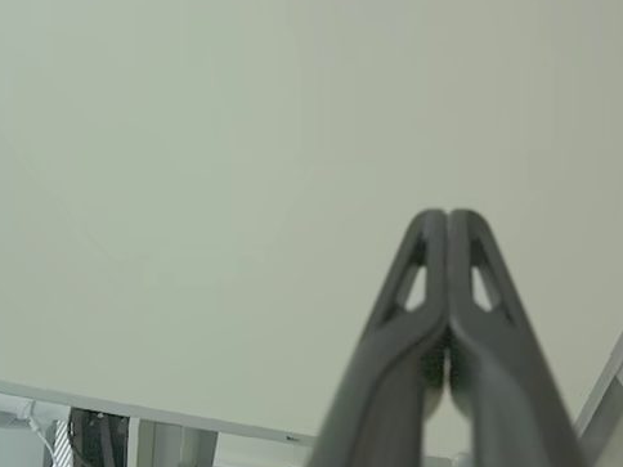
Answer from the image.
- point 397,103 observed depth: 72 cm
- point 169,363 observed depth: 98 cm
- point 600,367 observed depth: 89 cm
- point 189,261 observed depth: 88 cm
